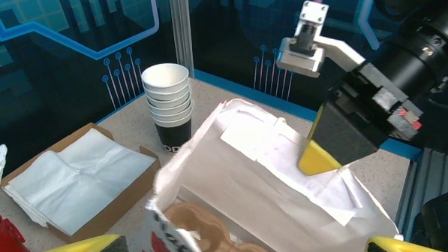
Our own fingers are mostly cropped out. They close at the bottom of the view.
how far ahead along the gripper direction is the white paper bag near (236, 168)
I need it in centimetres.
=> Approximately 18.3 cm.
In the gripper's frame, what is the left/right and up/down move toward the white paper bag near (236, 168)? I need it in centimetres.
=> Left: 0.9 cm and down: 8.3 cm.
